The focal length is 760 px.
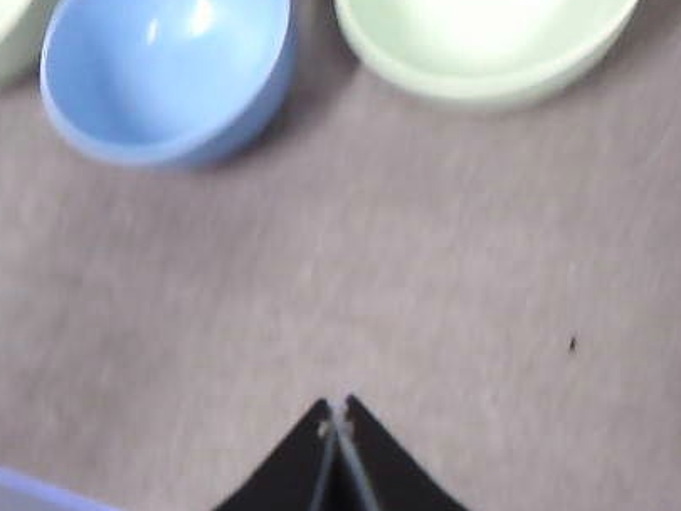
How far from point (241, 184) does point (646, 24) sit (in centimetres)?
21.0

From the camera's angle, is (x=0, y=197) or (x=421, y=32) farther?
(x=0, y=197)

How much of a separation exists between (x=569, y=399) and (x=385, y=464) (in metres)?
0.231

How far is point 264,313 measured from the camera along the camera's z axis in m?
0.369

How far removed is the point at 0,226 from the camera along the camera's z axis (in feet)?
1.433

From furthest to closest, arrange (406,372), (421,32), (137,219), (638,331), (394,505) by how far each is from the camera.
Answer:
(137,219)
(421,32)
(406,372)
(638,331)
(394,505)

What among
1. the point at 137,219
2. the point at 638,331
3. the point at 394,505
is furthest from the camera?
the point at 137,219

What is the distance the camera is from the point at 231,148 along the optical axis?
37.7 centimetres

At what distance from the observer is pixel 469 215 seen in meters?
0.352

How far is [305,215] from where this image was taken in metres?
0.379

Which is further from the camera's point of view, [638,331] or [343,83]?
[343,83]

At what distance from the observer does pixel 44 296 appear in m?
0.412

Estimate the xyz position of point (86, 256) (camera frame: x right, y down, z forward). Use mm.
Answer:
(-138, 1, 412)

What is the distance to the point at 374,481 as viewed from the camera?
0.098m

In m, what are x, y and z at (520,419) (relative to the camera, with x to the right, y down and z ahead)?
(0.076, 0.069, 0.318)

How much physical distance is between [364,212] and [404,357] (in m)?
0.075

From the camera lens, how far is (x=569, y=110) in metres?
0.354

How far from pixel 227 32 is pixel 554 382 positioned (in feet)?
0.844

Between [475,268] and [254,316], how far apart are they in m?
0.109

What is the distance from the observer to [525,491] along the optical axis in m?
0.308

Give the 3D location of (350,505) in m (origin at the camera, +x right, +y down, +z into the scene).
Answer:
(0.001, 0.035, 0.105)

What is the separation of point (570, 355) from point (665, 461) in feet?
0.176
